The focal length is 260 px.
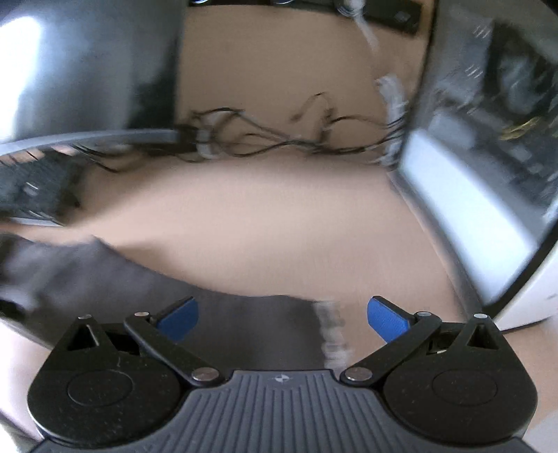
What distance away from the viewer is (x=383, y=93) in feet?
1.31

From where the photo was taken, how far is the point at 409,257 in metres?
0.31

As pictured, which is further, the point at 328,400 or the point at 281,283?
the point at 281,283

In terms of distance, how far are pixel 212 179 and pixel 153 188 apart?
0.10 meters

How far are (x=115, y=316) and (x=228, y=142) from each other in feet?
1.24

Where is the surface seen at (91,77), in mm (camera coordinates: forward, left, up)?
(209, 236, 196)

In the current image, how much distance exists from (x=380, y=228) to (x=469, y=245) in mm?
133

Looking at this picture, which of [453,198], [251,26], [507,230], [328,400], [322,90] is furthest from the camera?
[322,90]

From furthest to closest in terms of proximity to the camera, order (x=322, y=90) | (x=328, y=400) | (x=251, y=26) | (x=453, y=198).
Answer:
(x=322, y=90) > (x=251, y=26) > (x=453, y=198) > (x=328, y=400)

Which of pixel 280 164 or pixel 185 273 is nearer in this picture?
pixel 185 273

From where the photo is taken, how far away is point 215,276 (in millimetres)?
258

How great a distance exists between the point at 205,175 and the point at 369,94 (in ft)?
1.08

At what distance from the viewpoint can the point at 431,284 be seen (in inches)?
10.98

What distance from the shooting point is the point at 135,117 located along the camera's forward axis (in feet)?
0.82

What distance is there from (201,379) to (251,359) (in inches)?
6.17

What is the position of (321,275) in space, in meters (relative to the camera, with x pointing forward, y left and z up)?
(0.276, -0.042, -0.041)

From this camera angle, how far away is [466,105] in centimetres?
28.8

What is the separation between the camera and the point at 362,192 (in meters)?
0.42

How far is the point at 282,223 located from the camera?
0.33 m

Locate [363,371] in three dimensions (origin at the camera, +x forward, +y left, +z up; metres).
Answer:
(0.057, -0.020, -0.034)

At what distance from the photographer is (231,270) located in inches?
10.51

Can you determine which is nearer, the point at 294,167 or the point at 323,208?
the point at 323,208

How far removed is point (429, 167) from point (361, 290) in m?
0.22
